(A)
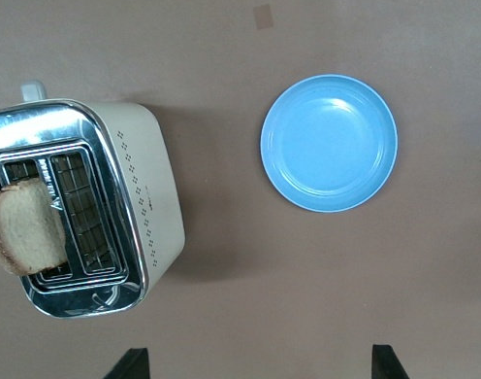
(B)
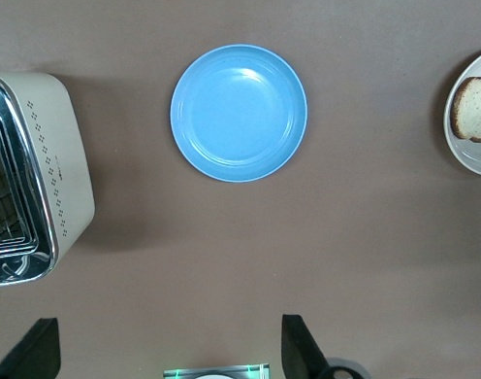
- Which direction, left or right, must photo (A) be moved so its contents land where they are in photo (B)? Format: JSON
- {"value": "left"}
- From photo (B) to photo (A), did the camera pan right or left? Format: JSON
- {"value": "left"}
